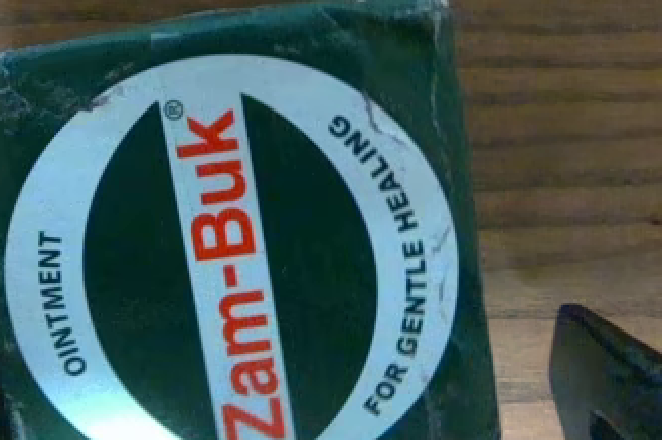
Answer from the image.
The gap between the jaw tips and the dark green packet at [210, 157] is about 0.039m.
